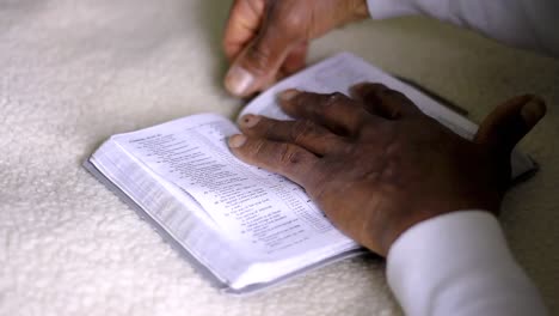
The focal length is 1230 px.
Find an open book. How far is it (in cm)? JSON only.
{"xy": [239, 193], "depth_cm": 82.0}
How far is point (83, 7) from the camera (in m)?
1.083
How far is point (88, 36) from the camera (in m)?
1.041
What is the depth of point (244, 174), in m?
0.851
